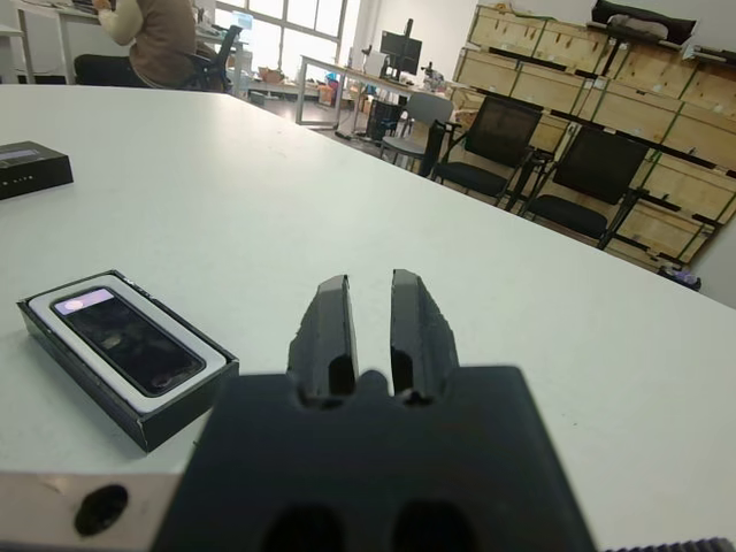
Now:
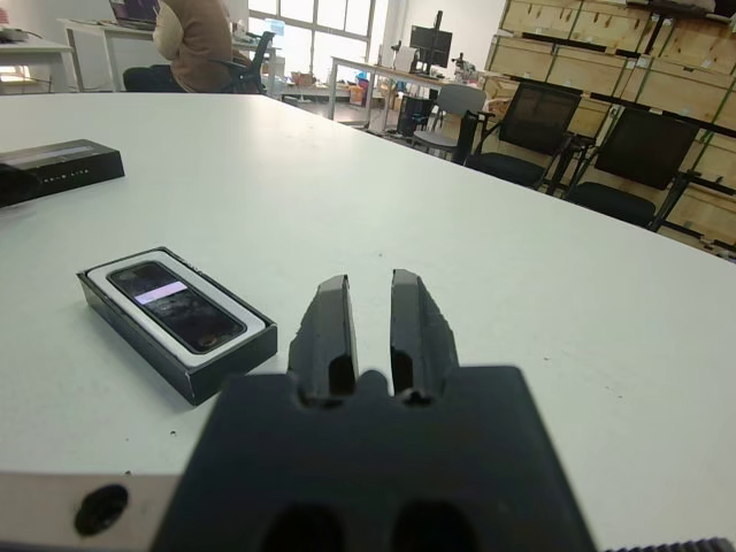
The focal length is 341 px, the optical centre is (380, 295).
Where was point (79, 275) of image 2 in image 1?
[20, 304]
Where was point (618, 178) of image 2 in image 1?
[574, 192]
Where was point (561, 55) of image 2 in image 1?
[525, 72]
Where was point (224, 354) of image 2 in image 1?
[181, 397]
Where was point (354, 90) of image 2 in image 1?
[324, 90]
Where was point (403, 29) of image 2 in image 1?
[373, 33]
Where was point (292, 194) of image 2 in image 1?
[257, 207]
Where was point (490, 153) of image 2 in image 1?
[456, 162]
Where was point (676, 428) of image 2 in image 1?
[626, 453]
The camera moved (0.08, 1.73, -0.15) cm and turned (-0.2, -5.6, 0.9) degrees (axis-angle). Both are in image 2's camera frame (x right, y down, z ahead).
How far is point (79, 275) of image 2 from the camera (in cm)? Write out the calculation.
Same point in image 1: (20, 304)
Lens distortion: too large to triangulate
Depth ~ 18.2 cm
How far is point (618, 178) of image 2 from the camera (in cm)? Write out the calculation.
Same point in image 1: (574, 192)
Lens distortion: small
With the camera's turn undone = (574, 192) rotated by (0.2, 5.6, -0.9) degrees = (619, 181)
Shift in y = 181 - 178 = 3 px, too small to triangulate
Depth ~ 214.8 cm
